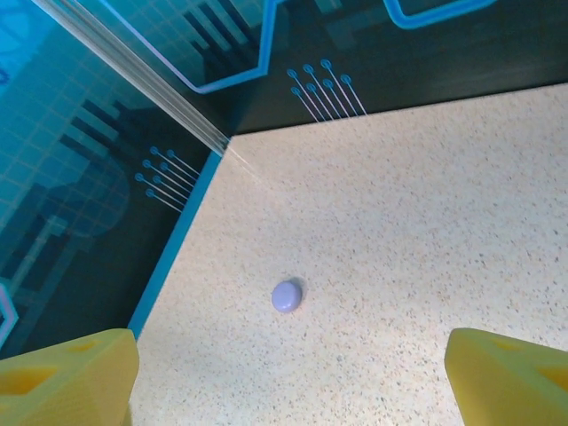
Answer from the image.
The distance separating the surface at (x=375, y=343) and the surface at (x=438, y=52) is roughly 0.41 m.
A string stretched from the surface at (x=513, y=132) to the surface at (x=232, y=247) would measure 0.50 m.
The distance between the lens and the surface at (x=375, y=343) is 0.44 m.
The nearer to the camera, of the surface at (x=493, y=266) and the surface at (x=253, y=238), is the surface at (x=493, y=266).
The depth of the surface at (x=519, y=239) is 0.40 m.
